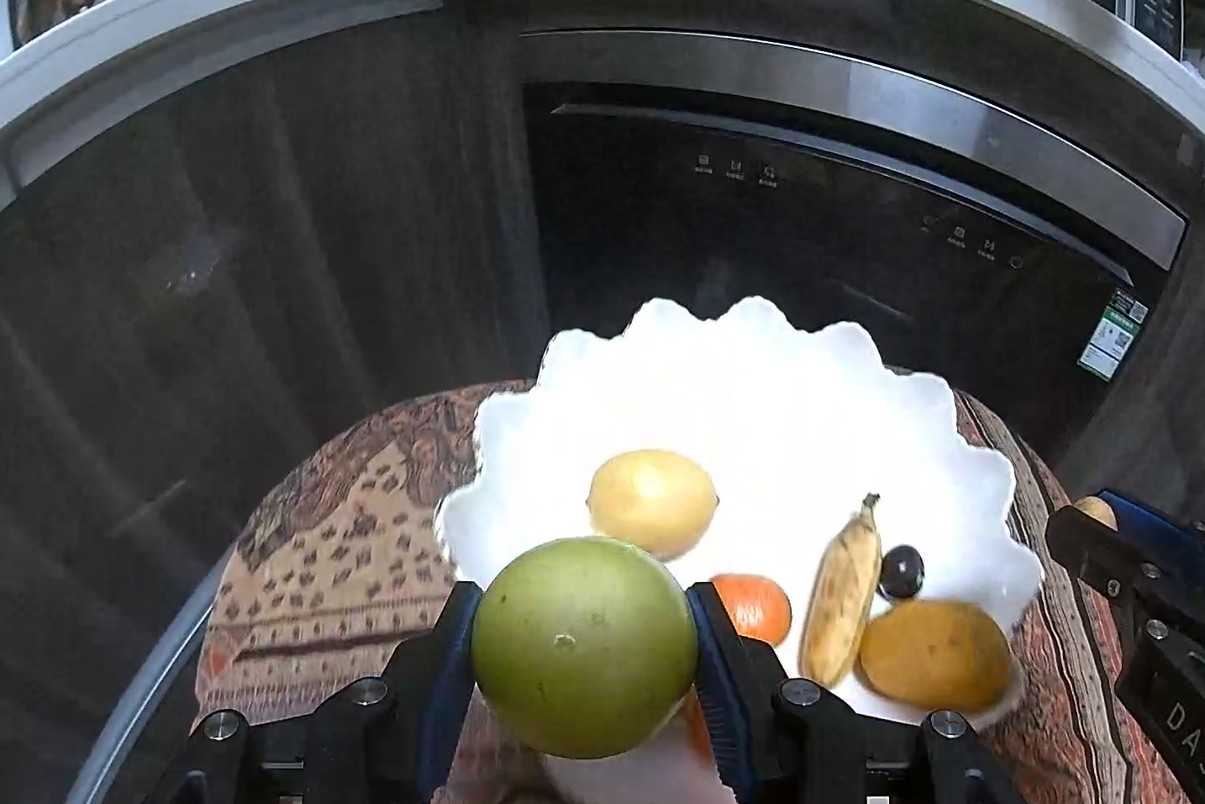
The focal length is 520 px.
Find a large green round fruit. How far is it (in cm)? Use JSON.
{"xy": [584, 648], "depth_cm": 8.6}
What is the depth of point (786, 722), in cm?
6.9
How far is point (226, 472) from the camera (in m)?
0.317
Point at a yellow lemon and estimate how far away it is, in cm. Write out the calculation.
Pixel: (652, 500)
Edges: (594, 473), (709, 525)
Span in pixels = sqrt((709 - 594)^2 + (525 - 473)^2) = 126 px
Physical span: about 6.0 cm
Distance from the camera = focal length * physical span / span in pixels = 520 * 6.0 / 126 = 24.8 cm
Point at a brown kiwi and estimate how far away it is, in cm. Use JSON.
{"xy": [934, 653], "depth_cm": 16.8}
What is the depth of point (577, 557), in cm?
9.7
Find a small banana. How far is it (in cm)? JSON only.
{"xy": [841, 594], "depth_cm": 21.3}
